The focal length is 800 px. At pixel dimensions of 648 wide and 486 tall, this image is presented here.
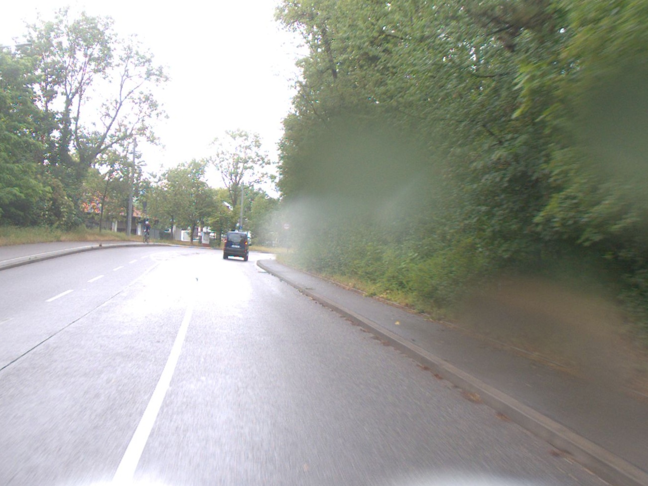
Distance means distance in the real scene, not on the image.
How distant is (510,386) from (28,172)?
1616 inches

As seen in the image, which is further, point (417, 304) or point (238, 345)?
point (417, 304)

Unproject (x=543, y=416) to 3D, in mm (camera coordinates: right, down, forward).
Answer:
(1773, 1343, 6644)

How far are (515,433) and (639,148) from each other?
3.27 metres

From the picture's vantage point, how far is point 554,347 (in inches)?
399

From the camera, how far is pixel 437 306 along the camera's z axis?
15.5 m

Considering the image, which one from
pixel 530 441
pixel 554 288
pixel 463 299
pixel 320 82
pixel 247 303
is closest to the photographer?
pixel 530 441

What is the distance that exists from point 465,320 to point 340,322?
228 centimetres

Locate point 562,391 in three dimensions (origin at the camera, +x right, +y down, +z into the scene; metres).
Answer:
(2.27, 1.35, 7.84)

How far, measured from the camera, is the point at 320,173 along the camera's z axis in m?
41.3

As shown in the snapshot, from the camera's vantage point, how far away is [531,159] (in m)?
11.9

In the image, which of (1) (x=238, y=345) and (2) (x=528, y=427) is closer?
(2) (x=528, y=427)

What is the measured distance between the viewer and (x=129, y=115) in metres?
64.3

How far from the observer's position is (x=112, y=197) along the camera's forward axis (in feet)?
211

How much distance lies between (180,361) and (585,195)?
16.3 feet

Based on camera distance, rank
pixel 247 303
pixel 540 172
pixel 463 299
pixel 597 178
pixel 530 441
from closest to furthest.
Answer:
1. pixel 530 441
2. pixel 597 178
3. pixel 540 172
4. pixel 463 299
5. pixel 247 303

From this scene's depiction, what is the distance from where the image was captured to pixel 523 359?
32.4 ft

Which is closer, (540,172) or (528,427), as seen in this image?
(528,427)

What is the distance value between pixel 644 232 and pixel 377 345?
389 cm

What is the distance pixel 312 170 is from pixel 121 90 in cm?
2900

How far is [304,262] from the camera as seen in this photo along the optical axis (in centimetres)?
3776

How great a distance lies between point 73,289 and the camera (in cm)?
1917

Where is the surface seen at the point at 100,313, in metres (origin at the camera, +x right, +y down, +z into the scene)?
(-4.06, 1.22, 14.41)
